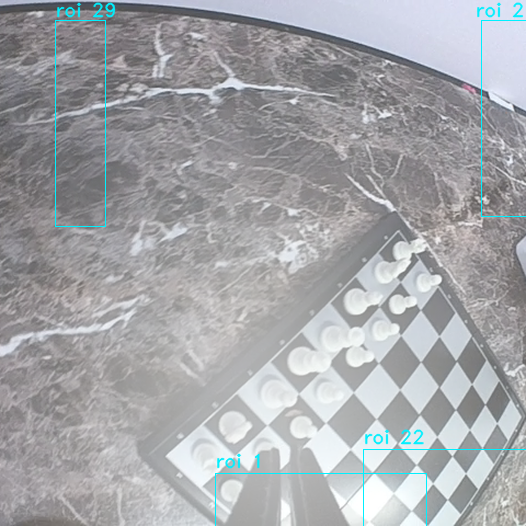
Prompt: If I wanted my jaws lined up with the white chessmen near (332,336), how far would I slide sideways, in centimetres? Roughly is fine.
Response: right: 4

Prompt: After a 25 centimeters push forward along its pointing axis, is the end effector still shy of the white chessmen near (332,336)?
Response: nope

